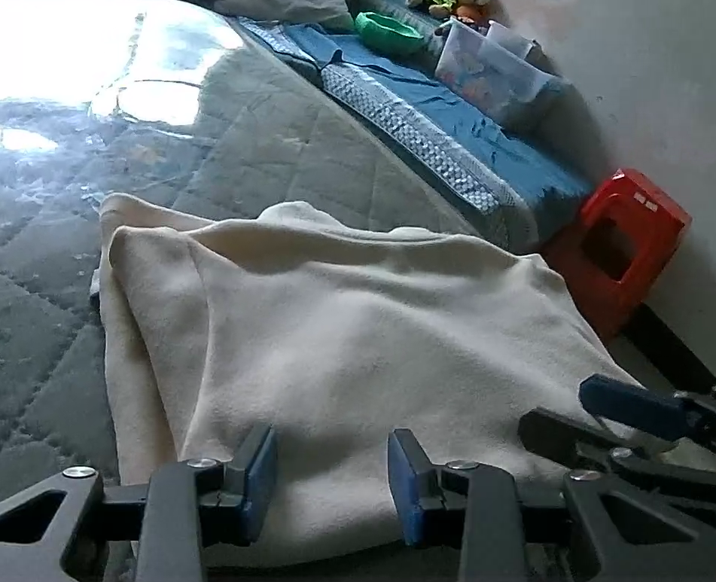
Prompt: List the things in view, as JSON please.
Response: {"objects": ["cream garment", "grey quilted surface", "blue fabric", "red plastic stool", "green basket", "clear plastic bin", "gripper fingers", "wall"]}

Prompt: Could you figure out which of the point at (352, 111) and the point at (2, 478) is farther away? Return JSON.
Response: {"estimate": "point at (352, 111)"}

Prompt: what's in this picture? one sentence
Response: A folded cream garment lies on a grey quilted surface in front of dark gripper fingers, with blue fabric, a clear bin, a green basket and a red stool in the background.

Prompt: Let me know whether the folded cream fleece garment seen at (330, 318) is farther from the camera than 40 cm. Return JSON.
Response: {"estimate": false}

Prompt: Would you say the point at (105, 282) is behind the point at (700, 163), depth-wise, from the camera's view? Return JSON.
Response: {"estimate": false}

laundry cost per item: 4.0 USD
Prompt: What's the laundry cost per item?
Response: The laundry cost is 4.0 USD per item.

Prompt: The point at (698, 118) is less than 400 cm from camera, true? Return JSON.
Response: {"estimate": true}

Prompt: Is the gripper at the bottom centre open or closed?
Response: It's open, with a gap between its two fingers.

